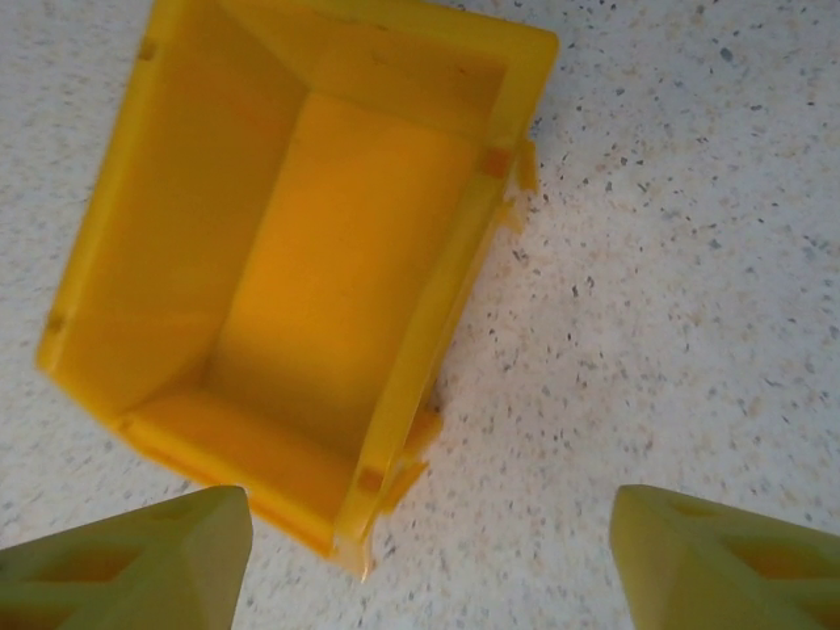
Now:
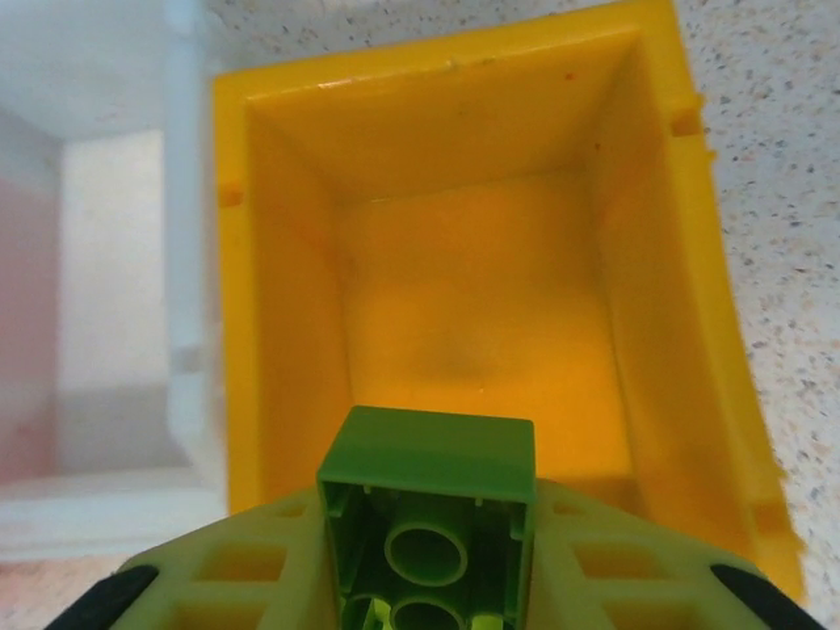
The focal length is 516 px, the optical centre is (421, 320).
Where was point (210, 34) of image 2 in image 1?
out of view
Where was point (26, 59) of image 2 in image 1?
out of view
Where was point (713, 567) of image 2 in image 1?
on the gripper
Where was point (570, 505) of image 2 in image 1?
on the gripper
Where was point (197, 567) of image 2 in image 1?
on the gripper
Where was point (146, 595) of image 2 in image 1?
on the gripper
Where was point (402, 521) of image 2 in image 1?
moved
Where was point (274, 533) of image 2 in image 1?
on the gripper
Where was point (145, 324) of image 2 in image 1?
out of view
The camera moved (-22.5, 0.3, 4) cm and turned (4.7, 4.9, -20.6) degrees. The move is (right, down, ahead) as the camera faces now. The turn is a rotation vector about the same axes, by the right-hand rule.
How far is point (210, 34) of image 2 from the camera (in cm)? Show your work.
Same point in image 1: out of view, so can't triangulate
Depth ≈ 14.2 cm
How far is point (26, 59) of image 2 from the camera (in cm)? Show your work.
Same point in image 1: out of view, so can't triangulate
Depth ≈ 17.6 cm
